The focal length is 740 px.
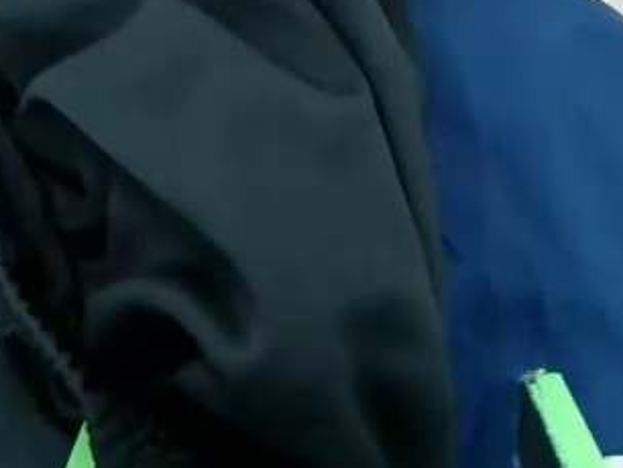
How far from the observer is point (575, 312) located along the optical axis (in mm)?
161

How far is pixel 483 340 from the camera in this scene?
162 millimetres

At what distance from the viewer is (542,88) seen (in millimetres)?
166

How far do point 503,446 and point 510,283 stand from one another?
38 millimetres

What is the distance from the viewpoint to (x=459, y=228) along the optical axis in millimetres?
163

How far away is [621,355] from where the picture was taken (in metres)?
0.16

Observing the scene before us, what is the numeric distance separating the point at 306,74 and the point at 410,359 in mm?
54

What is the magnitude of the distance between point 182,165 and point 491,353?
0.280 ft

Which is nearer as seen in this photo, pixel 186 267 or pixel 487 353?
pixel 186 267

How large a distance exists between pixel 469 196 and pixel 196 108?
0.232 feet

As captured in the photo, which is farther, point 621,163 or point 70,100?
point 621,163

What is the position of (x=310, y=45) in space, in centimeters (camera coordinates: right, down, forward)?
(0.0, -3.4, 13.2)

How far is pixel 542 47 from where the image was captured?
0.554 feet

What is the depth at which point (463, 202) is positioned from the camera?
0.16 meters

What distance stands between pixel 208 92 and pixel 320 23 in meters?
0.03

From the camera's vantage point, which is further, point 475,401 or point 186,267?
point 475,401

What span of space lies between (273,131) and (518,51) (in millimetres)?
77

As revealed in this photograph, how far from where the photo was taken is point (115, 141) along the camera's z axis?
0.12m

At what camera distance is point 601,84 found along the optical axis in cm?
16.9

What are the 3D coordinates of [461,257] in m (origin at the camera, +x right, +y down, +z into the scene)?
(0.033, 0.005, 0.162)

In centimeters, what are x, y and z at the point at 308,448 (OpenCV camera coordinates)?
(-0.1, 3.4, 11.5)
